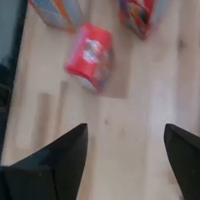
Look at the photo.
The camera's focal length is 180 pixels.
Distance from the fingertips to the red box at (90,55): 14.6 cm.
